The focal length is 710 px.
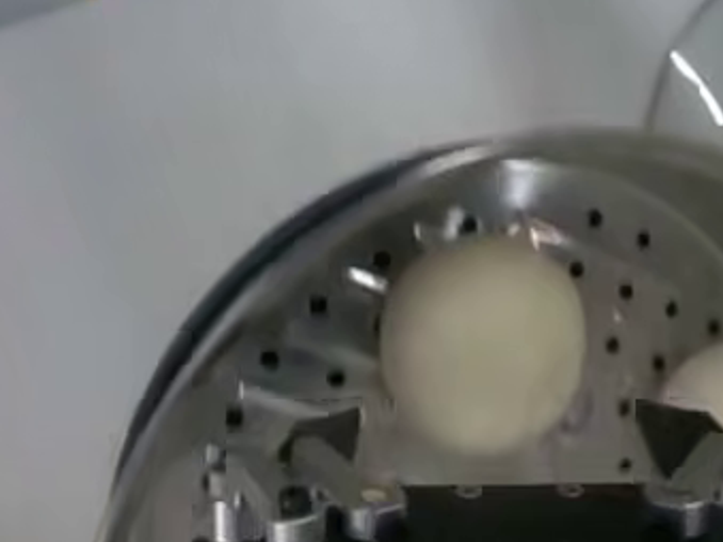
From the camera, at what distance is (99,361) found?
0.384m

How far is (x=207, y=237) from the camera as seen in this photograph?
390mm

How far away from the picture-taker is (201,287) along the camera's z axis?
1.283 ft

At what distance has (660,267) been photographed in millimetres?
284

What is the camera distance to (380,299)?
26.9 centimetres

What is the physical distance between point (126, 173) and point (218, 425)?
163 millimetres

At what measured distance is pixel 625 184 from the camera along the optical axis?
0.270 m

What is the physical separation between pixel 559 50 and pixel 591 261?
195mm

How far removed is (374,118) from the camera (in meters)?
0.402

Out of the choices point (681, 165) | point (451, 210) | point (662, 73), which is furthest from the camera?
point (662, 73)

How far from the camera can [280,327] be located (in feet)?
0.865

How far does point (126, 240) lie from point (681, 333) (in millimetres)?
277

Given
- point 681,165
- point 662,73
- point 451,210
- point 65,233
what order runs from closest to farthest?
point 681,165 → point 451,210 → point 65,233 → point 662,73

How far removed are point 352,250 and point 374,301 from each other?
0.84 inches

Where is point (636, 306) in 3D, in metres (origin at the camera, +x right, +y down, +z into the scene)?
(0.117, 0.015, 0.287)

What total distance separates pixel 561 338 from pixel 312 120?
0.209 m

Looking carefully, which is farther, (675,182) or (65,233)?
(65,233)

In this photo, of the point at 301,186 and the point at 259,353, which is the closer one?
the point at 259,353

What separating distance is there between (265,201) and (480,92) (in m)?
0.142

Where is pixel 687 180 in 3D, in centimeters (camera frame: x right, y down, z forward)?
(11.9, -3.3, 24.1)

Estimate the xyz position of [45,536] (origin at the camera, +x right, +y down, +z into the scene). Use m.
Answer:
(-0.158, 0.135, 0.386)

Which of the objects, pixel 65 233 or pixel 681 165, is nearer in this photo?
pixel 681 165

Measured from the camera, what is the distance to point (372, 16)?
0.398m
